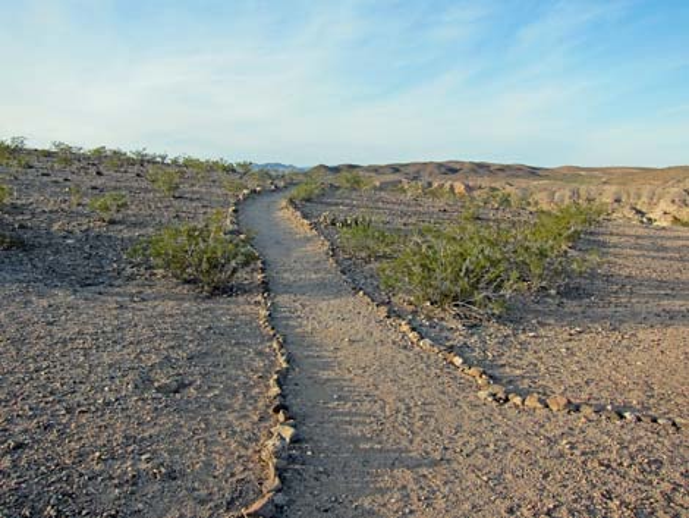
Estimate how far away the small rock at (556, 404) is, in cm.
546.9
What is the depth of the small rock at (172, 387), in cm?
547.7
